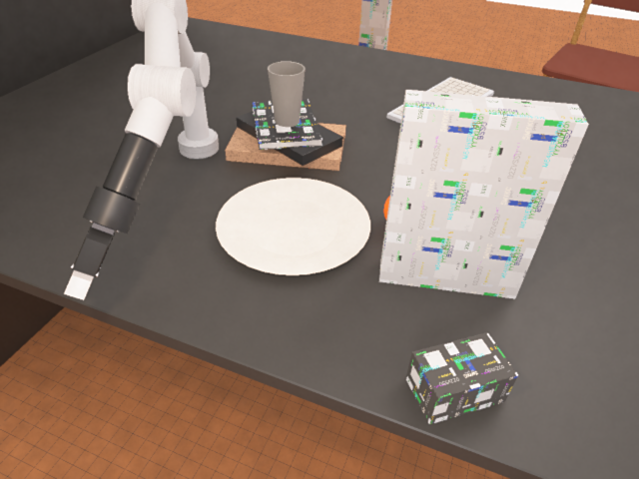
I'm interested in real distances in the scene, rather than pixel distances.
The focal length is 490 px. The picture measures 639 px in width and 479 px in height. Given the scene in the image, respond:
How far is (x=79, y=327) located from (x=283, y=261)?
3.513 feet

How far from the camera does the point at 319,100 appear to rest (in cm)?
124.9

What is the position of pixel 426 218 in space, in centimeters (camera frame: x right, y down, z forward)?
(14.7, -2.9, 67.3)

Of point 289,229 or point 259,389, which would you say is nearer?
point 289,229

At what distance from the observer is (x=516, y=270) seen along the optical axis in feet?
2.325

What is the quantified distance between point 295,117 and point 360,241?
0.331 meters

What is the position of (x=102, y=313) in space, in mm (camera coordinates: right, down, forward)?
(-314, 107, 712)

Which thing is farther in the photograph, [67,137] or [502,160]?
[67,137]

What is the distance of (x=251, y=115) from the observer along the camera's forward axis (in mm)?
1066

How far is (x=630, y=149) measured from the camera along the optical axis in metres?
1.100

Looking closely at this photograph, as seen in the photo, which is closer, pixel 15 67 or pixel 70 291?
pixel 70 291

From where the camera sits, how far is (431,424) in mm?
587

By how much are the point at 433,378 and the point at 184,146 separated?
0.693 metres

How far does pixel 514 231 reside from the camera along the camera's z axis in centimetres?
66.4

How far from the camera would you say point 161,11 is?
746 millimetres

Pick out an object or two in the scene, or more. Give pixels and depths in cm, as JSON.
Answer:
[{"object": "cup", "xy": [287, 92], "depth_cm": 94.7}, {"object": "box", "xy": [474, 189], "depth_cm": 63.2}, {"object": "book", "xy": [285, 135], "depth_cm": 97.8}]

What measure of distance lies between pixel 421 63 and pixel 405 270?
3.047 feet

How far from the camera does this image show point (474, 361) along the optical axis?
0.587 m
